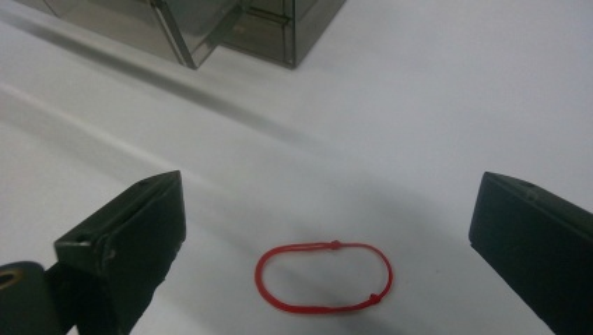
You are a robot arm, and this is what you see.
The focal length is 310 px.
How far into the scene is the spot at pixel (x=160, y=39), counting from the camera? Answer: Around 115 millimeters
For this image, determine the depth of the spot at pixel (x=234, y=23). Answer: Around 136 millimeters
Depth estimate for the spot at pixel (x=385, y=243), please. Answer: Around 151 millimeters
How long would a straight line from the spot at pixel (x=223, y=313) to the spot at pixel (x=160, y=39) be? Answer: Around 118 millimeters
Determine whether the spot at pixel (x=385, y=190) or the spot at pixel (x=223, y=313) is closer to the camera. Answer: The spot at pixel (x=223, y=313)
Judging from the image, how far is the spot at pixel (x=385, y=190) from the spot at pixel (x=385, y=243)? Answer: Around 29 millimeters
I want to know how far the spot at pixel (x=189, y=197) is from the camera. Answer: Around 166 millimeters
